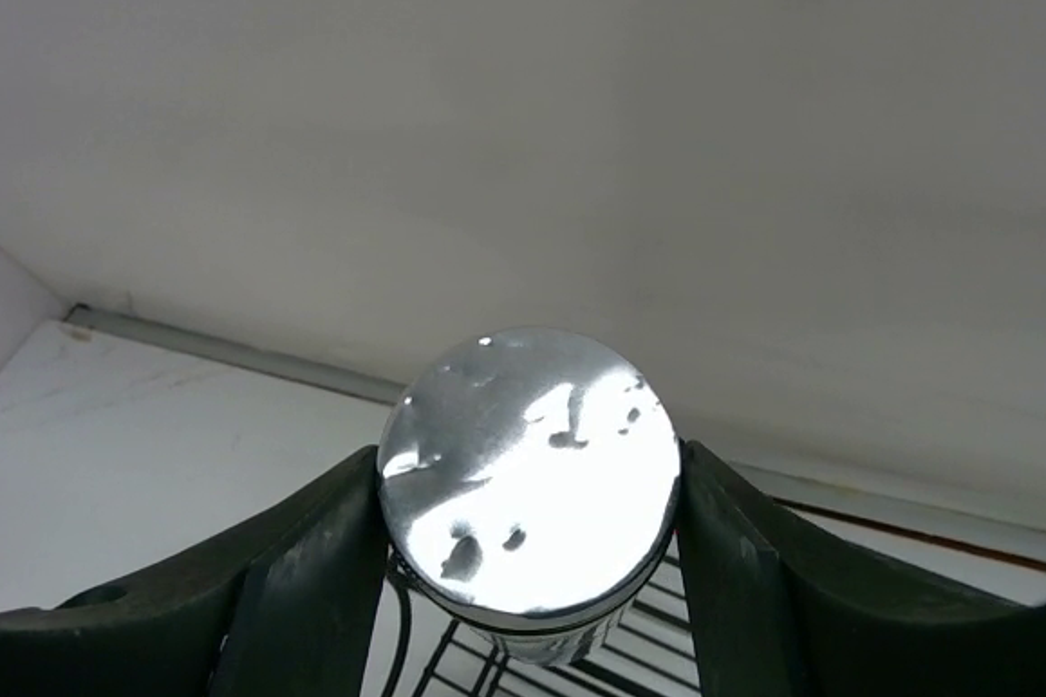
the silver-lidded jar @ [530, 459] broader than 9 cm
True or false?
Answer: False
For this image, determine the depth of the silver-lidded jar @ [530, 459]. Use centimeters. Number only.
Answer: 13.5
